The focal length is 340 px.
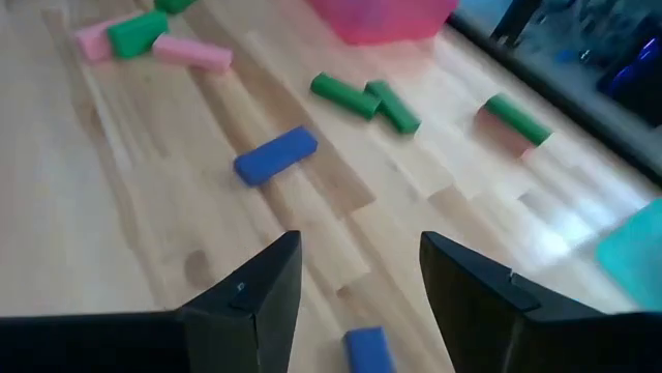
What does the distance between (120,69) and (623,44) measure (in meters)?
3.14

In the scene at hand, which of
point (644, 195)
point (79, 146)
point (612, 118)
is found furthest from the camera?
point (612, 118)

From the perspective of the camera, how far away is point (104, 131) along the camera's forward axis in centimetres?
28.2

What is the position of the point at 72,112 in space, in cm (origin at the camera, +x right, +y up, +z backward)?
(-22.8, 6.4, -28.7)

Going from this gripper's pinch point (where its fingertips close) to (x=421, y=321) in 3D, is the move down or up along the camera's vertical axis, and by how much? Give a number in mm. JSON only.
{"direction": "down", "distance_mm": 77}

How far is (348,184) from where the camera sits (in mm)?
300

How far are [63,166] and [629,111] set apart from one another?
292.8 centimetres

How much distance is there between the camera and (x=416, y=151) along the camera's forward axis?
0.34m

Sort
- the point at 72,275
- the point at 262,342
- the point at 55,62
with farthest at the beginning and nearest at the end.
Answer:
the point at 55,62
the point at 72,275
the point at 262,342

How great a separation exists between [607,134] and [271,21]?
17.56 inches

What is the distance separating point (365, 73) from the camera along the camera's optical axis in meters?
0.41

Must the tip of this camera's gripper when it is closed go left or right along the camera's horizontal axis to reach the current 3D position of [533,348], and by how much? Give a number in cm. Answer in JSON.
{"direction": "right", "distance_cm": 2.2}

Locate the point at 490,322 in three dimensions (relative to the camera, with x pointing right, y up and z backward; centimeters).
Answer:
(3.1, -2.8, -6.9)

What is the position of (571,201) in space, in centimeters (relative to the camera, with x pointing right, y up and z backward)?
(24.0, -1.5, -34.5)

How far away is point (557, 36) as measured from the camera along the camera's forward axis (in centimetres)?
270.9

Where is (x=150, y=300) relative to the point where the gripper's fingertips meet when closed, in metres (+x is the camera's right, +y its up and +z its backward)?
(-0.129, -0.053, -0.101)

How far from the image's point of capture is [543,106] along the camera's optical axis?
0.45 metres

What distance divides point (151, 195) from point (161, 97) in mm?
114

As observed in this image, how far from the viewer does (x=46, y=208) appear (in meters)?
0.23

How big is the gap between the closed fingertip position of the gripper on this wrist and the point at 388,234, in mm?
172

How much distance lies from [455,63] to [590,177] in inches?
8.69

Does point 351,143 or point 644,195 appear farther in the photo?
point 644,195

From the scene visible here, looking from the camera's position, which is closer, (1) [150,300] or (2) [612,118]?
(1) [150,300]

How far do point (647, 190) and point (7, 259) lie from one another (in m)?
0.58

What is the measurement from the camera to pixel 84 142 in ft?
0.89

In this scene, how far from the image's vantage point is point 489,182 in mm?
338

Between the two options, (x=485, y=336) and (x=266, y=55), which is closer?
(x=485, y=336)
